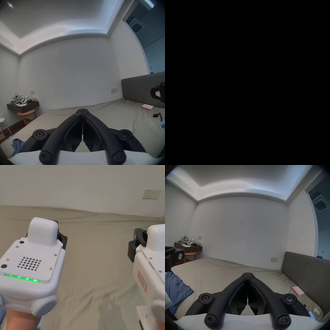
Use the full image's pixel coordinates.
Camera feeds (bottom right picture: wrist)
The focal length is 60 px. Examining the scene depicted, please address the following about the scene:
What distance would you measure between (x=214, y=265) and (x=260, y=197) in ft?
6.672

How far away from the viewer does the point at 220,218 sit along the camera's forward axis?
143.2 cm

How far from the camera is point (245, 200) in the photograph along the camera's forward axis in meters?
1.359

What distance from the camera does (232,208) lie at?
54.97 inches

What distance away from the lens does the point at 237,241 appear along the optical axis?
1424 mm

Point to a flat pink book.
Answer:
(297, 290)

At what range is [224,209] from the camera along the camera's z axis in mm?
1412

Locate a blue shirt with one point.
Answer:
(175, 289)

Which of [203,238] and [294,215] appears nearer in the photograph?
[294,215]

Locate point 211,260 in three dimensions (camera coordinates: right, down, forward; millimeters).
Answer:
(-849, 311, 1255)

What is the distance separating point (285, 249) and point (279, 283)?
0.904m

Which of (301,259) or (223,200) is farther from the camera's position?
(223,200)

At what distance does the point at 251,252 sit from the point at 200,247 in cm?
145.7

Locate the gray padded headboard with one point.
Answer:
[314, 277]

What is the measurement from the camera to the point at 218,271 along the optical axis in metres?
0.908

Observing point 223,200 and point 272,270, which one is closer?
point 272,270

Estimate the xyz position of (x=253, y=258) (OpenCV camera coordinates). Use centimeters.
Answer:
(14.3, 25.5, 141.6)

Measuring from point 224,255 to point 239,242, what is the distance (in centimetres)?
49.3

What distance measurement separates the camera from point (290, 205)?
45.93 inches
